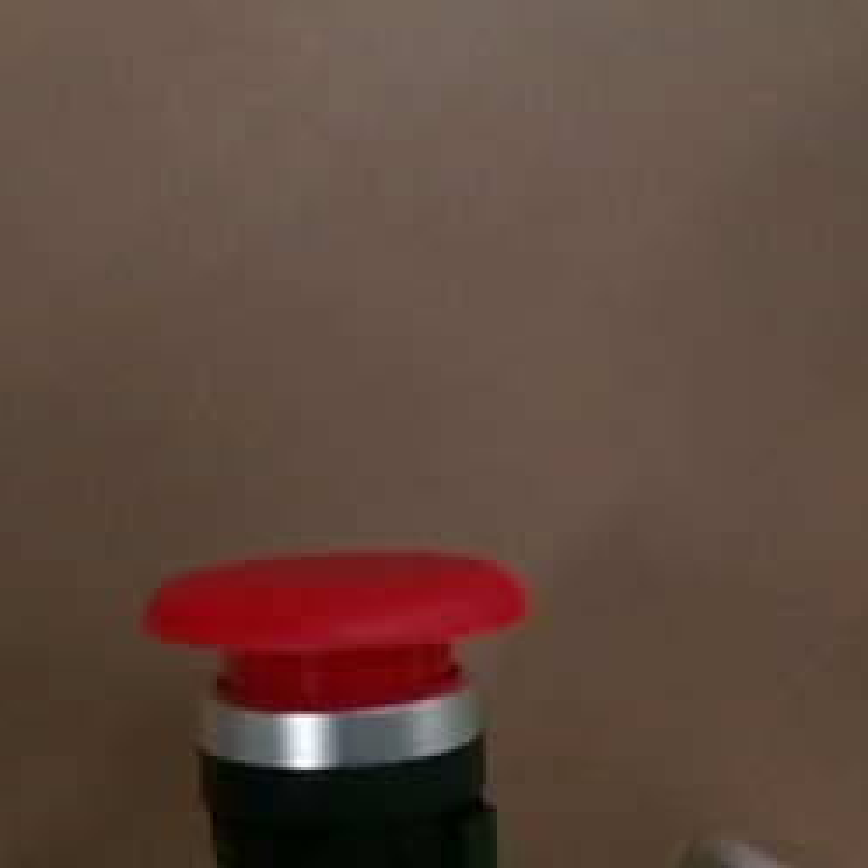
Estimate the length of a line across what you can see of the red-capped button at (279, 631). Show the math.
Actual size ~ 3.4 cm
Edges: (152, 631), (484, 631)
Apparent size = 484 - 152 = 332 px
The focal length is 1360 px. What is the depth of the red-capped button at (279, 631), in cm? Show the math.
Distance = focal length * actual size / apparent size = 1360 * 3.4 / 332 = 13.9 cm
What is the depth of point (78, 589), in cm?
40.3
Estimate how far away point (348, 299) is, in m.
0.401
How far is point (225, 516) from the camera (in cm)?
40.6
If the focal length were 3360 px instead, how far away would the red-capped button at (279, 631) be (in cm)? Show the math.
Distance = focal length * actual size / apparent size = 3360 * 3.4 / 332 = 34.4 cm
